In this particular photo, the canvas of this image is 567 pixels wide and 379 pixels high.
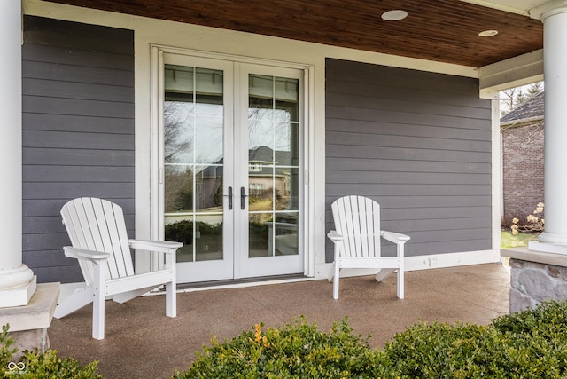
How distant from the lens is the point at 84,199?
11.0 feet

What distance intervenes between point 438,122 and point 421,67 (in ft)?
2.37

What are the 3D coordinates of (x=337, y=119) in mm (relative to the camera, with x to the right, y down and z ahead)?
(612, -799, 4672)

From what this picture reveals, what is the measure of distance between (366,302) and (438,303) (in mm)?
636

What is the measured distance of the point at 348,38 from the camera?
4.43 meters

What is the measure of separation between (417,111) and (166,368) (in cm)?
420

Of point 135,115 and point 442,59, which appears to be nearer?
point 135,115

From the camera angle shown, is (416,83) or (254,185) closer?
(254,185)

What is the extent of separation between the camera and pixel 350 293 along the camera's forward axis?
4.01m

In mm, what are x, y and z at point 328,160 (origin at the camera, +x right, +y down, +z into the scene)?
(505, -330, 4621)

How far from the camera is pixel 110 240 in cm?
338

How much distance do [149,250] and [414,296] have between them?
2473 millimetres

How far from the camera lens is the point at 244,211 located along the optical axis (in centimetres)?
427

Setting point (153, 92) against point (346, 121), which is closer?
point (153, 92)

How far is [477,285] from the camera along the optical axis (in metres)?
4.33

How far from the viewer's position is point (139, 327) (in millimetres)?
3025

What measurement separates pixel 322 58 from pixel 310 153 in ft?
3.55

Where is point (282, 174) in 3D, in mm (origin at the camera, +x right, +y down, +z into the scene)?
(-15, -166, 4504)

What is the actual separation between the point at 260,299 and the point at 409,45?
3.26 metres

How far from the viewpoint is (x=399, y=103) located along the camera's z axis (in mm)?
5047

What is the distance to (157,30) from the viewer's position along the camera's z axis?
3887 mm
